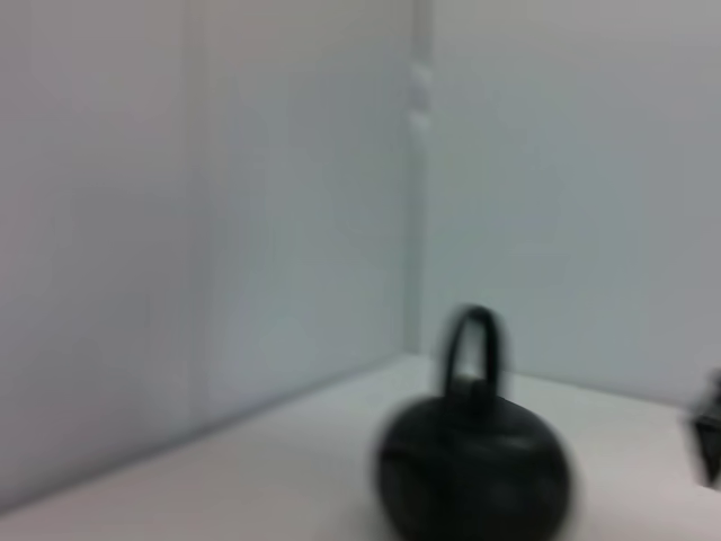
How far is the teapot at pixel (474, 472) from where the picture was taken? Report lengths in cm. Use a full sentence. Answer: The camera is separated from the teapot at pixel (474, 472) by 40.8 cm.
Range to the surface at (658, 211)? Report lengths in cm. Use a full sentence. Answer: Relative to the camera, the surface at (658, 211) sits at a depth of 79.5 cm.
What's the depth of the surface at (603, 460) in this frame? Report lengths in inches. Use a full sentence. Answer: The surface at (603, 460) sits 23.9 in from the camera.
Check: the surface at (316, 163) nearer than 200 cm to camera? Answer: Yes
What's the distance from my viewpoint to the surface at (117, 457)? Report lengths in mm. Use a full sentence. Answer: The z-distance from the camera to the surface at (117, 457) is 562 mm.
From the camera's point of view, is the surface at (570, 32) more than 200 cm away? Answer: No
